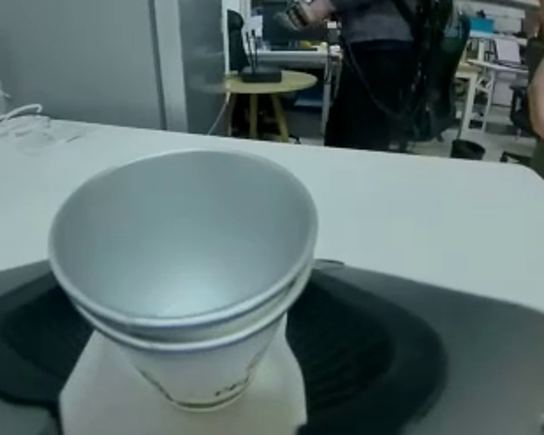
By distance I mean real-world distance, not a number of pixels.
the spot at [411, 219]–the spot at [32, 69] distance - 791 millimetres.
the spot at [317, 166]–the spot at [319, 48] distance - 2458 millimetres.
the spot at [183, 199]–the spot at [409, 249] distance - 205 millimetres.
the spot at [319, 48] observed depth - 2242 millimetres.
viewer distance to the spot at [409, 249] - 234 millimetres.
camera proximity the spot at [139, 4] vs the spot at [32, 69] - The spot at [139, 4].
